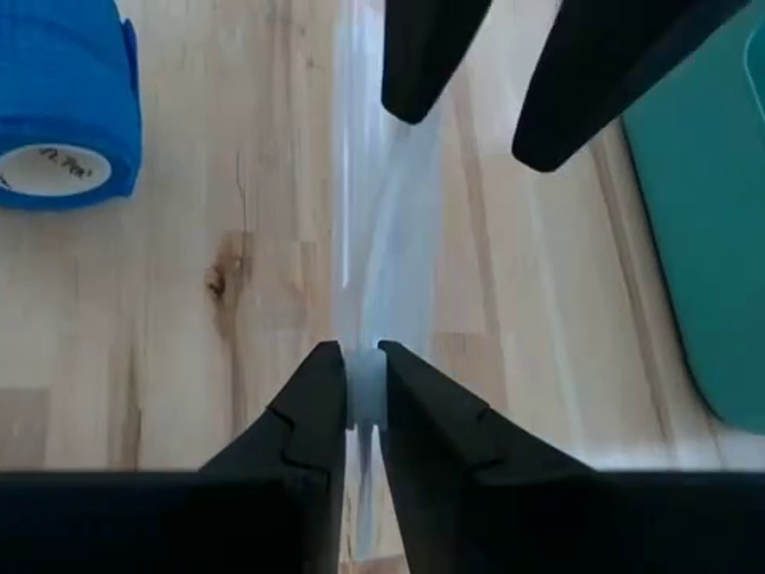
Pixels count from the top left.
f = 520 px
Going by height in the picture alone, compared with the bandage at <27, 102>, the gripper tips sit lower.
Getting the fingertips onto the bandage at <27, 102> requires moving 2.9 inches to the left, 2.1 inches up and 1.1 inches forward.
